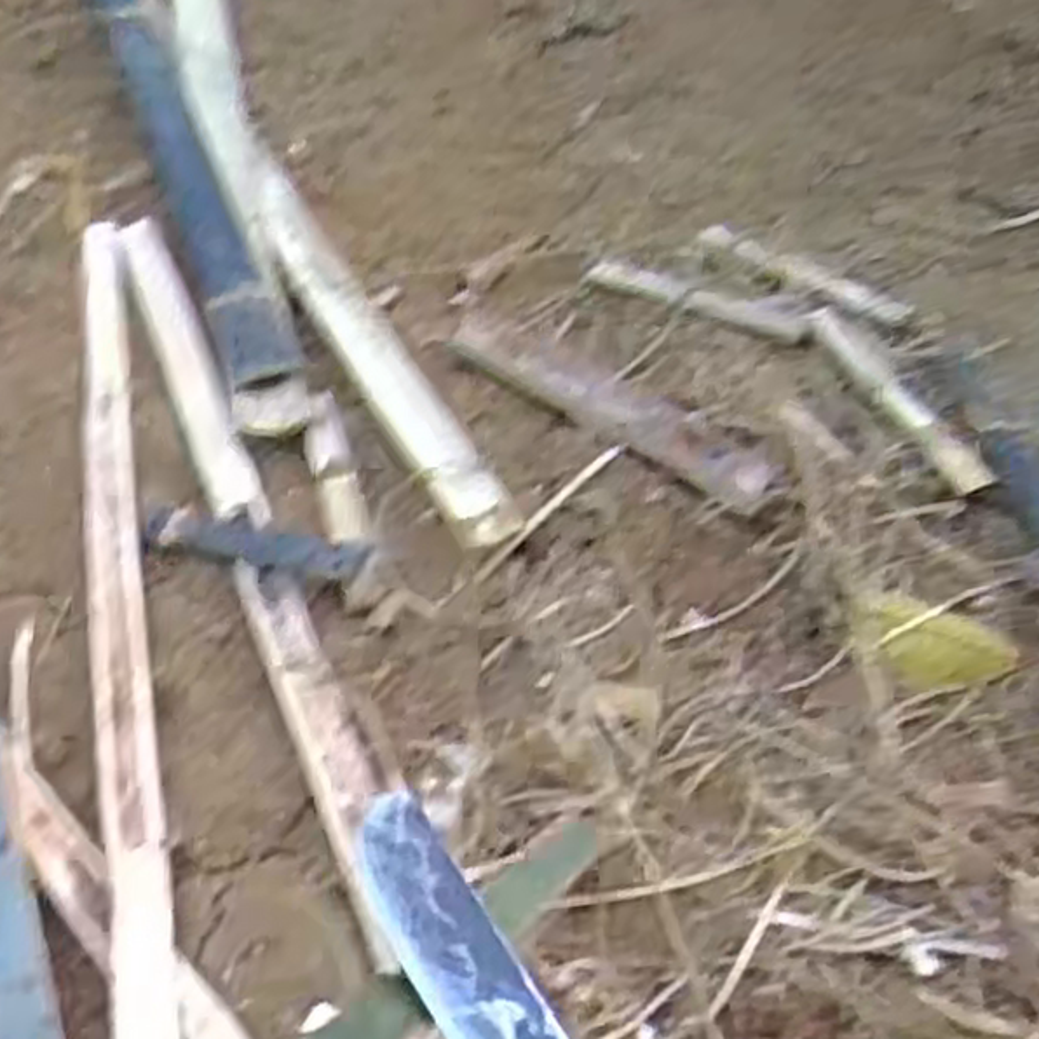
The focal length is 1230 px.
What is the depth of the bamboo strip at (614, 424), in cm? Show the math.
Edges: (460, 324), (771, 496)
Real size: about 28.1 cm
Size in the image = sqrt((771 - 460)^2 + (496 - 324)^2) = 355 px
Distance = focal length * real size / size in the image = 1230 * 28.1 / 355 = 97.4 cm
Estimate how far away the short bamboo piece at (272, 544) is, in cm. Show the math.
Edges: (143, 522), (366, 569)
Real size: about 15.8 cm
Size in the image = sqrt((366 - 143)^2 + (569 - 522)^2) = 228 px
Distance = focal length * real size / size in the image = 1230 * 15.8 / 228 = 85.2 cm
